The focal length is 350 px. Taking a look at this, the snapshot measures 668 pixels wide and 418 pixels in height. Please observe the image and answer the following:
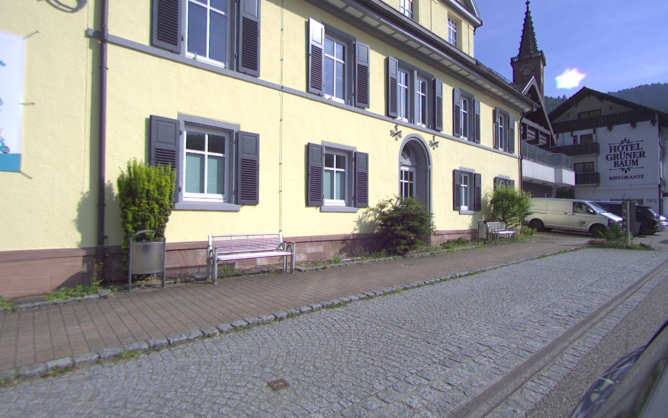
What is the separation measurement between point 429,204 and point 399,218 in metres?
1.28

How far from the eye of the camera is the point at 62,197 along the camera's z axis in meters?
5.61

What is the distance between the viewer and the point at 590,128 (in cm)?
3576

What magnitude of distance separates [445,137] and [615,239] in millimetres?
8011

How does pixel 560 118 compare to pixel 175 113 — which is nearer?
pixel 175 113

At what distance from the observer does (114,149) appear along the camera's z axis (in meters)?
6.13

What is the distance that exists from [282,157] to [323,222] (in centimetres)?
201

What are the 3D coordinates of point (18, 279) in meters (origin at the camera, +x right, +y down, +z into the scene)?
(-4.73, 1.02, 5.21)

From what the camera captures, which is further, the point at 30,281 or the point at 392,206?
the point at 392,206

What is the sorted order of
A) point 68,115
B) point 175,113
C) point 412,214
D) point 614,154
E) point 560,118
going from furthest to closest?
point 560,118 → point 614,154 → point 412,214 → point 175,113 → point 68,115

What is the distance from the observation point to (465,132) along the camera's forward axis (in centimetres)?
1541

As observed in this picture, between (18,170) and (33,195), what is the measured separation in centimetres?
41

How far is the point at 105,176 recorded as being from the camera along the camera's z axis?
233 inches

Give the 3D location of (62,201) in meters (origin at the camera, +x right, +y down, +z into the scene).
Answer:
(-4.40, -0.11, 5.61)

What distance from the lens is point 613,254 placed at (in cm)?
1108

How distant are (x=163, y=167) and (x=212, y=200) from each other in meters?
1.64

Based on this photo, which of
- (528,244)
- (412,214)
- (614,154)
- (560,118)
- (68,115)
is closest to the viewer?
(68,115)

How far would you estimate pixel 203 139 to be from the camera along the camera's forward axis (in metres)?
8.46

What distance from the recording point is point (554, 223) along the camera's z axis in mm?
20377

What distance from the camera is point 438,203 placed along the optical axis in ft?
43.1

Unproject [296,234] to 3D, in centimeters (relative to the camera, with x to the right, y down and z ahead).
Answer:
(-92, 60, 876)

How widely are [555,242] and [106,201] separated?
15248 mm

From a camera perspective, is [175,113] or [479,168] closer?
[175,113]
